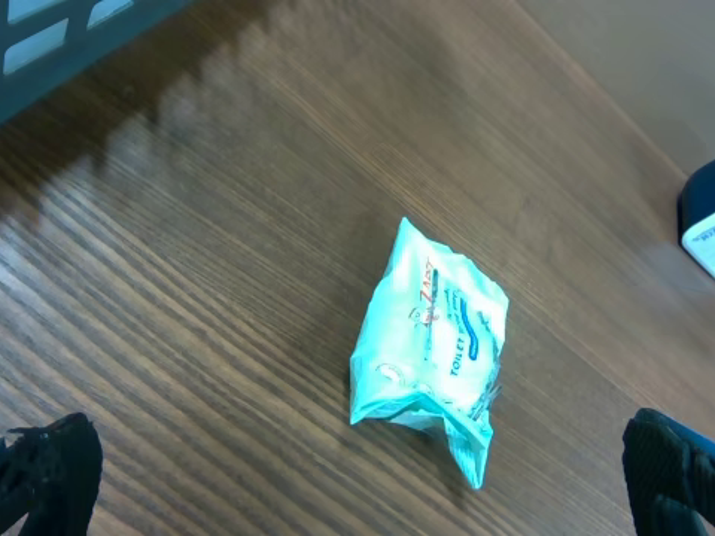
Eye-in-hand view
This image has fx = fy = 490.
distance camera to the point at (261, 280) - 22.4 cm
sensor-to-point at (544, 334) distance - 31.2 cm
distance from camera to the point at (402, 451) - 22.4 cm
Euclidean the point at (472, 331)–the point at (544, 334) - 10.3 cm
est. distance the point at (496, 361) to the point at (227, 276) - 13.5 cm
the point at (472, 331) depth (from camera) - 23.5 cm
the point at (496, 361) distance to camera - 23.6 cm
